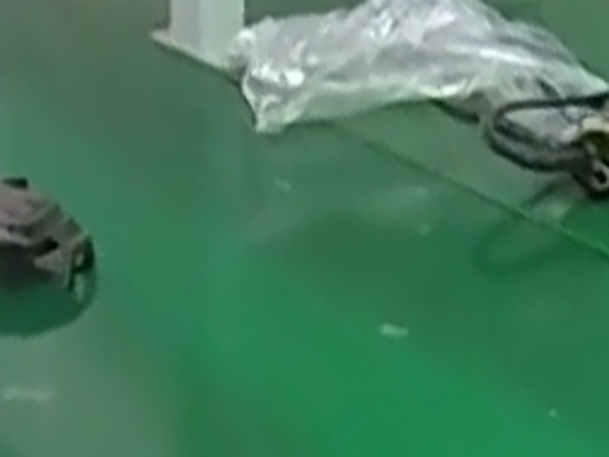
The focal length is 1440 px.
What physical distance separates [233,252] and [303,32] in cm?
21.1

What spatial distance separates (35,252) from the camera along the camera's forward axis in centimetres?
74.4

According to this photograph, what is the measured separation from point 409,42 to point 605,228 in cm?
21.3

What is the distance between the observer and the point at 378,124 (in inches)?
37.39

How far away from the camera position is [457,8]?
3.215 feet

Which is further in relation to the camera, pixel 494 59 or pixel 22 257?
pixel 494 59

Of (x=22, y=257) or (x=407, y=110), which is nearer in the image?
(x=22, y=257)

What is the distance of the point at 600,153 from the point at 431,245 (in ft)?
0.39

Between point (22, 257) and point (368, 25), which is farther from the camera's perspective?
point (368, 25)

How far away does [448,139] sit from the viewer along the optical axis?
973 millimetres

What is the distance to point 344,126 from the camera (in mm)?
940

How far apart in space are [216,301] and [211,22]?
220mm

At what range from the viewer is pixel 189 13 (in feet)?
3.50

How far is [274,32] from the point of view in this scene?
927mm

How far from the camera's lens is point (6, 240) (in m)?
0.75

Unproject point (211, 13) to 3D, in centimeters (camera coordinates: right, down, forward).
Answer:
(-6.9, -16.0, 107.6)

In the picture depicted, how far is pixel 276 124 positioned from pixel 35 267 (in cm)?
23.5

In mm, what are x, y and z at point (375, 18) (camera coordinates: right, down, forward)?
(46, -138, 959)

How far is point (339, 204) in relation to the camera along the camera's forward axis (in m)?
0.95

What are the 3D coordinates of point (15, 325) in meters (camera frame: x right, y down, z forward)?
(-0.151, 0.051, 0.745)

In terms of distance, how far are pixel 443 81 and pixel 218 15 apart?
0.706 ft
